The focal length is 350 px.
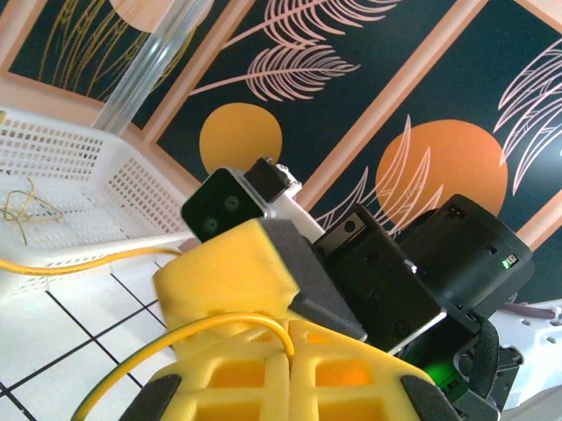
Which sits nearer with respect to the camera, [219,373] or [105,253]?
[219,373]

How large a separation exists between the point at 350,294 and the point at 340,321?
4.1 centimetres

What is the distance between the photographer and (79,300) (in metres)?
0.418

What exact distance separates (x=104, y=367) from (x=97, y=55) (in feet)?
1.777

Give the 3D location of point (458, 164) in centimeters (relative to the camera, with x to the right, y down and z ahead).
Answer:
(32.6, -8.7, 62.7)

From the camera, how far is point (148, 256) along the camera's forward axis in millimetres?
559

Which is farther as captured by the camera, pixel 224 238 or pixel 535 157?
pixel 535 157

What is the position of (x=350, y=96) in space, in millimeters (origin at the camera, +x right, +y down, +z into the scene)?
(136, -220, 658)

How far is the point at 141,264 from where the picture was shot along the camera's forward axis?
1.833ft

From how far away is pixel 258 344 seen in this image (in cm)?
7.7

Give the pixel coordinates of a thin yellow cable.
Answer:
(223, 317)

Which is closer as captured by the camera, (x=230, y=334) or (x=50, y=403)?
(x=230, y=334)

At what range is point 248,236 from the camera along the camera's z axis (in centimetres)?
10.9

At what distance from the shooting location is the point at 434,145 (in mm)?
633

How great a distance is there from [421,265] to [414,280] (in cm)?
7.0

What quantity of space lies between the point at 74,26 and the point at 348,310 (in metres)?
0.652

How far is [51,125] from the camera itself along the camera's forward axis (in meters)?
0.504

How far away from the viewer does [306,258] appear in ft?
0.420
